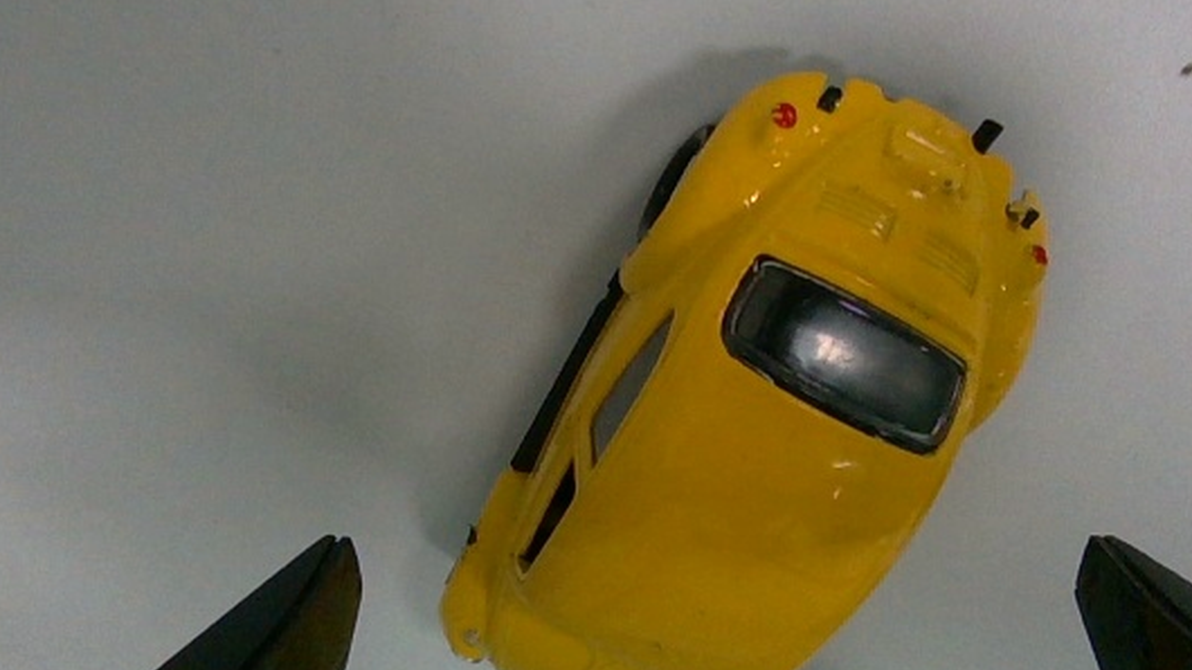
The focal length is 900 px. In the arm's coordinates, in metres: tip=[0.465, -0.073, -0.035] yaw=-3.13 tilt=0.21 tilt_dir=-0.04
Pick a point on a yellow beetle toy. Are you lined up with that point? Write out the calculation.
Yellow beetle toy: at (770, 439)
Where the gripper would land: (700, 539)
Offset right in the image: about 0.006 m
Offset up in the image: about 0.016 m
Image right, in the arm's axes = (cos(yaw), sin(yaw)) = (cos(-3.13), sin(-3.13)) = (-1.000, -0.012)
Image up, in the arm's axes = (-sin(yaw), cos(yaw)) = (0.012, -1.000)
Move = offset right * image right + offset up * image up = 0.006 * (-1.000, -0.012) + 0.016 * (0.012, -1.000) = (-0.006, -0.016) m
New position = tip + move = (0.465, -0.073) + (-0.006, -0.016) = (0.459, -0.089) m
Distance to move = sqrt((-0.006)^2 + (-0.016)^2) = 0.017 m
Lined up (within 0.02 m)? 0.017 < 0.02, so yes
